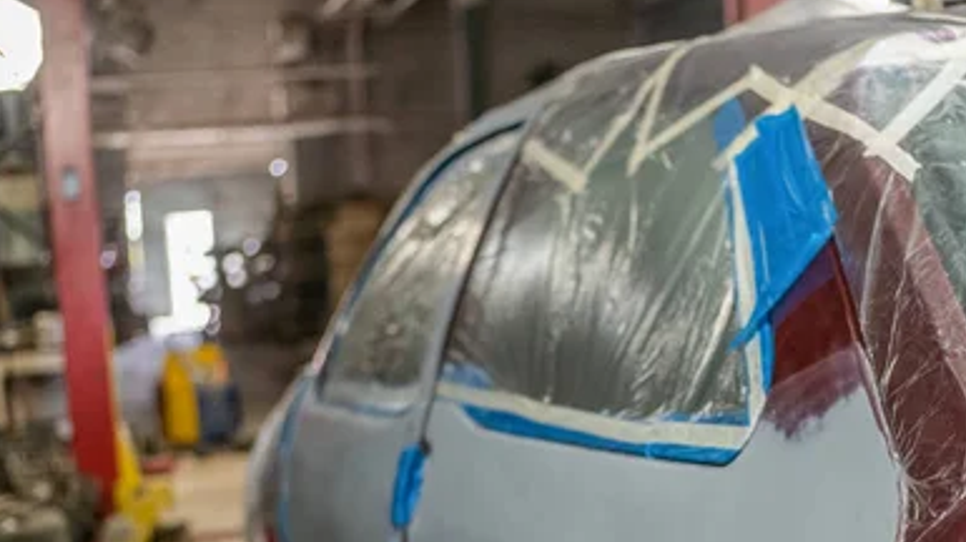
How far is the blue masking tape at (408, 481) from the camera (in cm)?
276.2
